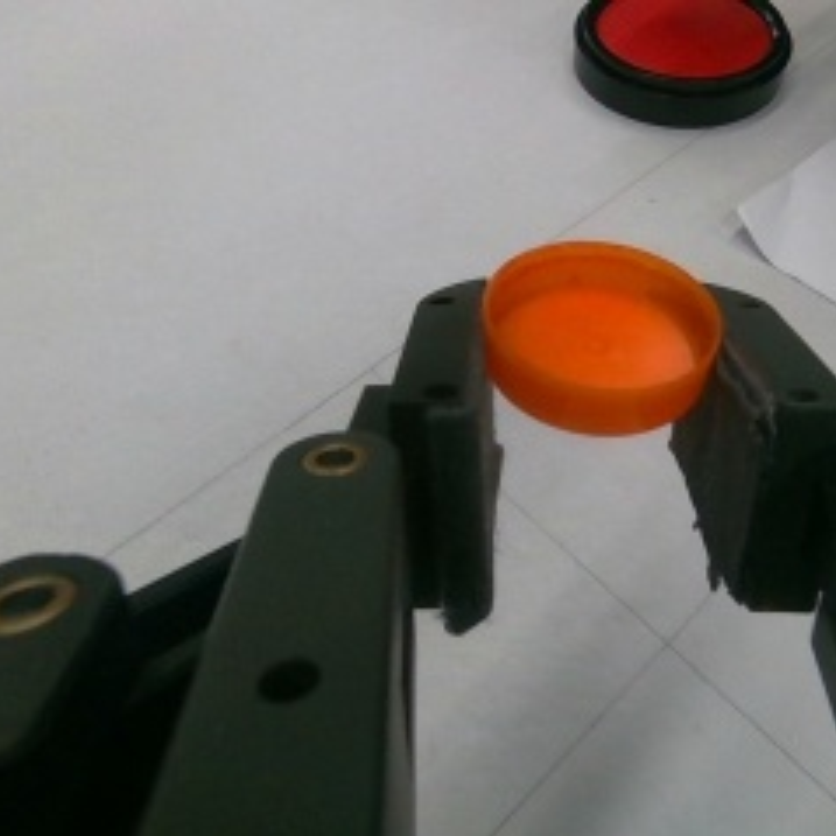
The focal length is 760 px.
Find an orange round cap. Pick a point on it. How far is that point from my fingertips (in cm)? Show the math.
Where the fingertips would meet: pixel (569, 387), depth ≈ 10.8 cm
Orange round cap: pixel (599, 358), depth ≈ 10.4 cm
Ahead = object depth − fingertip depth = 10.4 − 10.8 = -0.4 cm
Right of the fingertips ≈ 0.4 cm
Down from the fingertips ≈ -0.4 cm
Straight-line distance = √(ahead² + right² + down²) = √((-0.4)² + 0.4² + (-0.4)²) = 0.7 cm
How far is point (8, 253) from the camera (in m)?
0.201
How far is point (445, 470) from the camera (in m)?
0.083
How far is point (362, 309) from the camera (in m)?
0.192
